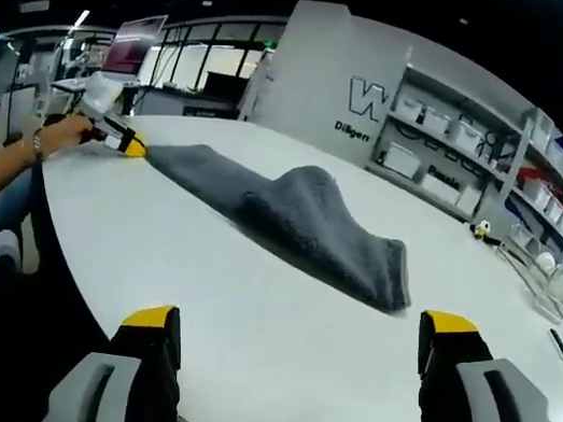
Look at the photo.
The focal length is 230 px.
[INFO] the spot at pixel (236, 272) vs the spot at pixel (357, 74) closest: the spot at pixel (236, 272)
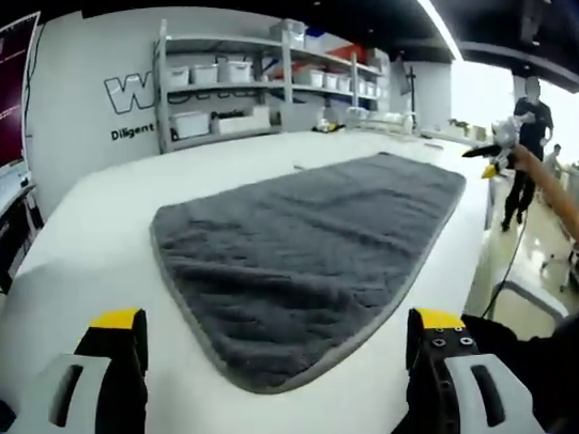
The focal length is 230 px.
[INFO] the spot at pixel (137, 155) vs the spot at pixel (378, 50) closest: the spot at pixel (137, 155)
